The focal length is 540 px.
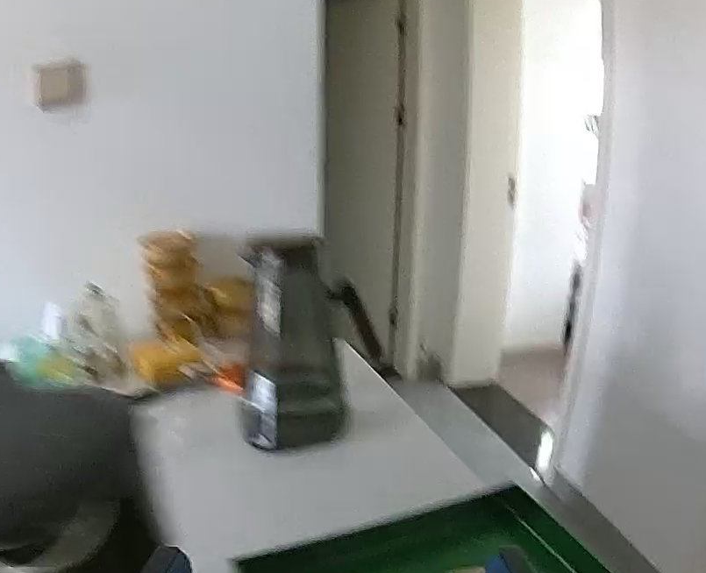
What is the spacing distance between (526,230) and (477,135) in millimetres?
604

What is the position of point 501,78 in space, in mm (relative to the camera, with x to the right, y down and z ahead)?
(651, -961, 2233)

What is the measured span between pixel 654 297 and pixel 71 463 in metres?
1.505

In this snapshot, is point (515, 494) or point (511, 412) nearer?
point (515, 494)

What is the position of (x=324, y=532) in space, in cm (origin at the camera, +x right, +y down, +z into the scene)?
(-2.6, 23.3, 47.4)

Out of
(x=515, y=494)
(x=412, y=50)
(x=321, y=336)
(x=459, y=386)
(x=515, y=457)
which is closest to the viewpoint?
(x=515, y=494)

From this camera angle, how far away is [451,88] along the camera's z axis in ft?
7.623

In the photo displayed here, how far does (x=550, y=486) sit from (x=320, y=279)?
1.562 metres

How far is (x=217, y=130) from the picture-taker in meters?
0.927

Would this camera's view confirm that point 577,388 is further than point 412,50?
No

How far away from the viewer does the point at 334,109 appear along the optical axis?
2.871m

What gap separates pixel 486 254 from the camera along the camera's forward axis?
2.458 meters

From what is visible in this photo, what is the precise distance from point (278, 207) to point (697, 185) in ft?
3.399

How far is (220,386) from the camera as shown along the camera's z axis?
765 mm

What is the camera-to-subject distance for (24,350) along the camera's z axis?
27.93 inches

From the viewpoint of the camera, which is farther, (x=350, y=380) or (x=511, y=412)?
(x=511, y=412)

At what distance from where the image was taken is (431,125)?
234.9 cm

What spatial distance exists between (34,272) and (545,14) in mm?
2455

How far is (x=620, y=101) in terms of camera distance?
1398 millimetres

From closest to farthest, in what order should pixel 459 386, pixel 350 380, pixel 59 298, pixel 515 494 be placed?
pixel 515 494
pixel 350 380
pixel 59 298
pixel 459 386

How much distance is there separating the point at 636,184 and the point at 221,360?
1234mm

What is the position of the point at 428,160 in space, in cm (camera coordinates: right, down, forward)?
(33.9, -58.2, 239.7)

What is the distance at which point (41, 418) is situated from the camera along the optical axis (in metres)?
0.211
